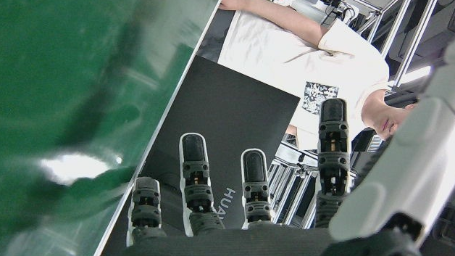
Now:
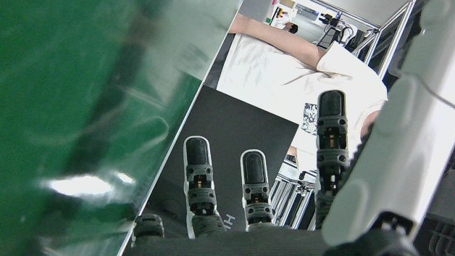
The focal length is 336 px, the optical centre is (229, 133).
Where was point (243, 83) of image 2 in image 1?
[244, 61]
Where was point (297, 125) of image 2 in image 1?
[297, 99]
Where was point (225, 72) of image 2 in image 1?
[225, 49]
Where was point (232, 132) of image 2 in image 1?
[232, 105]
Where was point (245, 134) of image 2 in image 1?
[246, 108]
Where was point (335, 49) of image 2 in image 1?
[337, 26]
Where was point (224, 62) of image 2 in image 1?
[224, 39]
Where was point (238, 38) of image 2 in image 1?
[239, 14]
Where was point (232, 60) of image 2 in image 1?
[233, 37]
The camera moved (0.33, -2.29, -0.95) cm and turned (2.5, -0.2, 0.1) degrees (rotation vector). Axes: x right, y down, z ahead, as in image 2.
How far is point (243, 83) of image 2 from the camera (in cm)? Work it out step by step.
In image 1: (244, 61)
Lens distortion: small
Without the rotation = (244, 61) rotated by (-2.5, 0.2, -0.1) degrees = (245, 76)
Disparity in y = 76 - 83 = -7 px, too small to triangulate
Depth ≈ 122.4 cm
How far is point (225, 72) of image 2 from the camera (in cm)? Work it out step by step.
In image 1: (225, 49)
Lens distortion: small
Without the rotation = (225, 49) rotated by (-2.5, 0.2, -0.1) degrees = (226, 64)
Disparity in y = 64 - 72 = -8 px, too small to triangulate
Depth ≈ 123.0 cm
